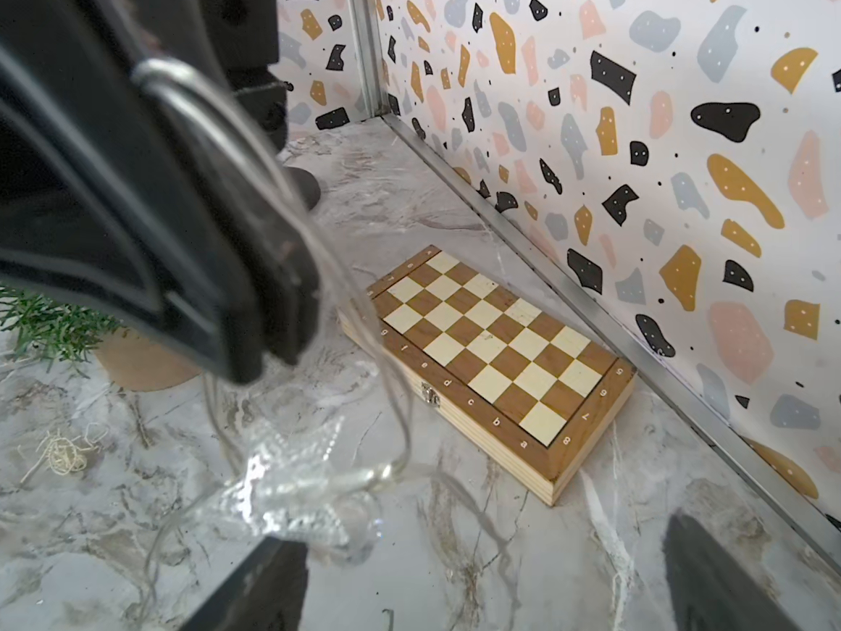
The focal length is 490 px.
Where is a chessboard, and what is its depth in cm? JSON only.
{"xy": [513, 375], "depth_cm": 39.0}
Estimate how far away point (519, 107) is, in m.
0.536
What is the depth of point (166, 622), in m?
0.295
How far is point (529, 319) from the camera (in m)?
0.435
